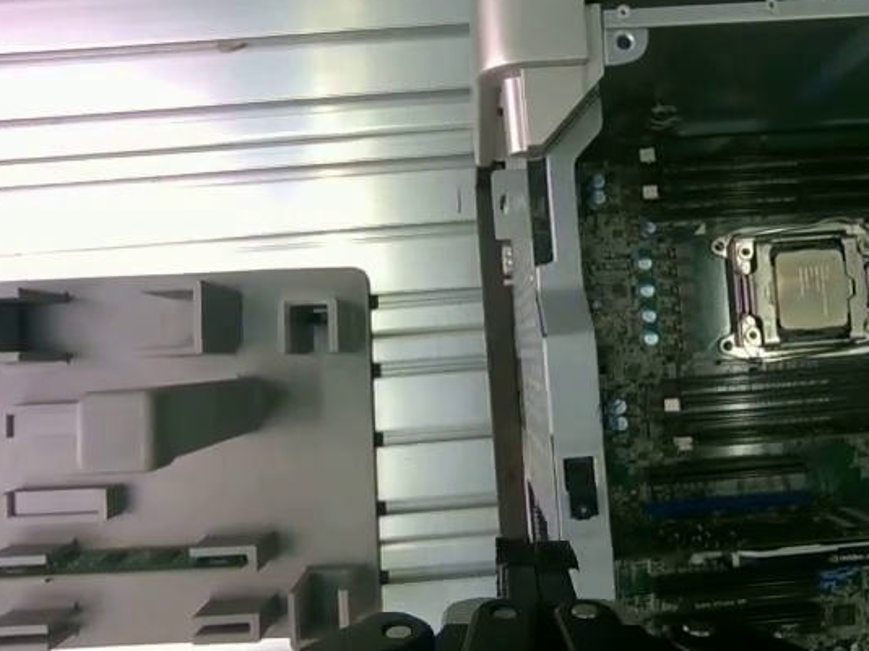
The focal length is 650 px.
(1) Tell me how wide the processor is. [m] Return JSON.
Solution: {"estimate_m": 0.042}
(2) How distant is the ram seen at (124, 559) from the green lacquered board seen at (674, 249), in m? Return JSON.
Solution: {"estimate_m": 0.346}
